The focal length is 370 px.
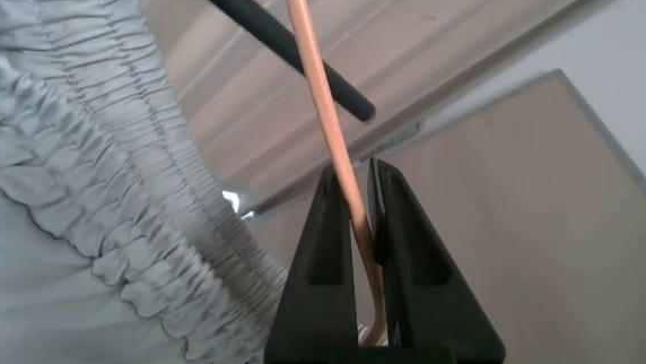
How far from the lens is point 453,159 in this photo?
43.29 inches

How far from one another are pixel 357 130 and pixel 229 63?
53.2 cm

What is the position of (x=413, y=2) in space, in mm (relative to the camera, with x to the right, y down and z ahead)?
(262, -515, 1043)

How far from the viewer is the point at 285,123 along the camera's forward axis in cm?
135.2

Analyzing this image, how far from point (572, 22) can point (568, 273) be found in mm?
687

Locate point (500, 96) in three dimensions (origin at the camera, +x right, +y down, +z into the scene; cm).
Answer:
(53.9, -25.8, 109.4)

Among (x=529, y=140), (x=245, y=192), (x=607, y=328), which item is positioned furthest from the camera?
(x=245, y=192)

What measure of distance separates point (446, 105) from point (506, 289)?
2.086 ft

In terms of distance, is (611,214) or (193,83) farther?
(193,83)

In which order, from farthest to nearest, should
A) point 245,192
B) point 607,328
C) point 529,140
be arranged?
1. point 245,192
2. point 529,140
3. point 607,328

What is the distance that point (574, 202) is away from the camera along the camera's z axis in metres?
0.855

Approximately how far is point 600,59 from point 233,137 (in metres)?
1.167

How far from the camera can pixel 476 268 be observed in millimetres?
943

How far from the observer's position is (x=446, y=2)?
1033mm

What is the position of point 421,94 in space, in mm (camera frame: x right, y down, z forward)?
(350, -309, 1289)

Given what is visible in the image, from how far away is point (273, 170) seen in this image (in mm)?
1588

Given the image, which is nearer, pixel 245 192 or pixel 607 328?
pixel 607 328

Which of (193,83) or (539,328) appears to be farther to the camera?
(193,83)

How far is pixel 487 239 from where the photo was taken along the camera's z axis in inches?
37.37

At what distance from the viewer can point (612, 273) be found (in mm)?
761

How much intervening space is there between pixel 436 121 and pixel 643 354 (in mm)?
806

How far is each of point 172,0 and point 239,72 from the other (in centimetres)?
27.2

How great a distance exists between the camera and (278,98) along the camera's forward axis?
1.248 m
